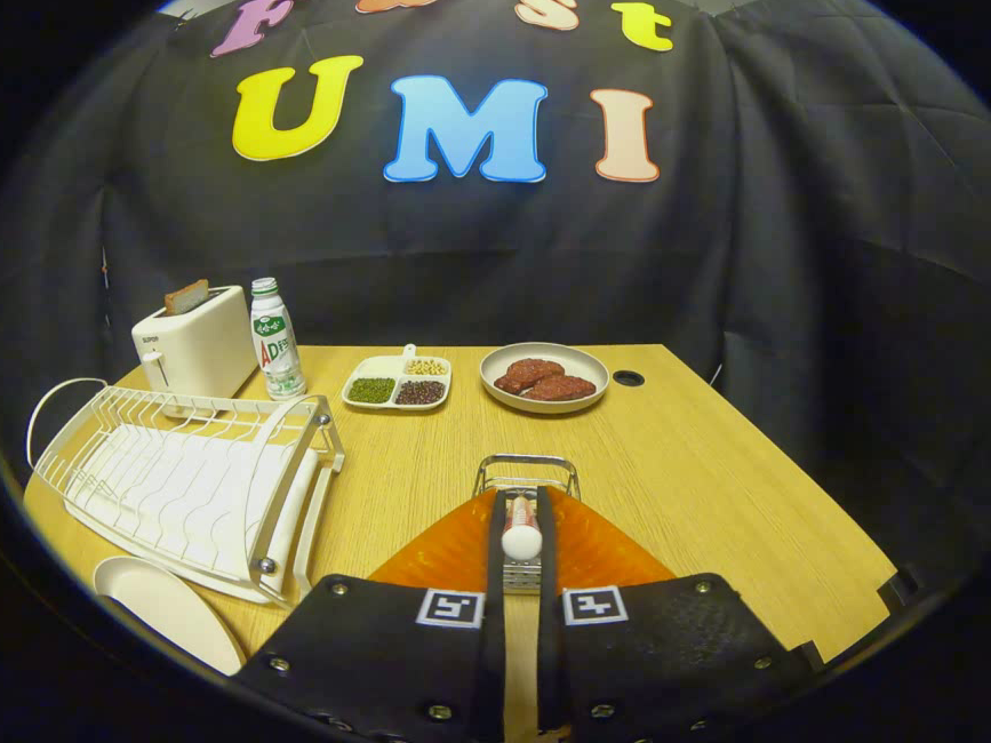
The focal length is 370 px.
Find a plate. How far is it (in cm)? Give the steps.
Position in the image: (584, 367)
Edge pixels: (481, 377), (608, 377)
Span in pixels = 608 - 481 = 127 px
True span ≈ 19.7 cm
Distance from the camera = focal length · true span / span in pixels = 370 · 19.7 / 127 = 57.4 cm
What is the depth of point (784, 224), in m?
0.693
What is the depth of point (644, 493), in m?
0.336
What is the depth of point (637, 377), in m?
0.622
